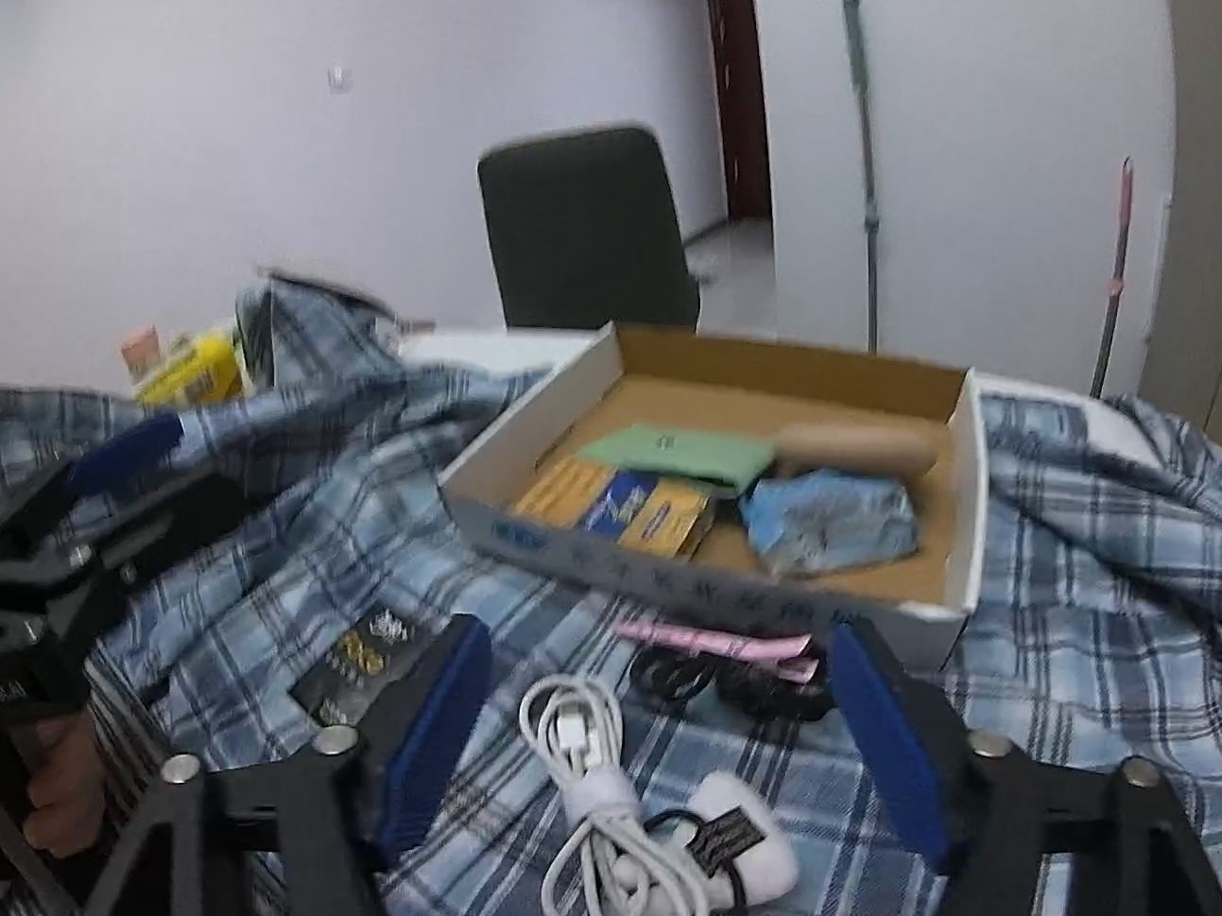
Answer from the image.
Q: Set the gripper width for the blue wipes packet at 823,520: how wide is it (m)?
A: 0.045 metres
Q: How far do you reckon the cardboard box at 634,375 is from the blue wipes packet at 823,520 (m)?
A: 0.207 metres
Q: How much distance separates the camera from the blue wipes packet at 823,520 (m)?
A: 0.244 metres
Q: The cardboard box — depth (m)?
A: 0.409 metres
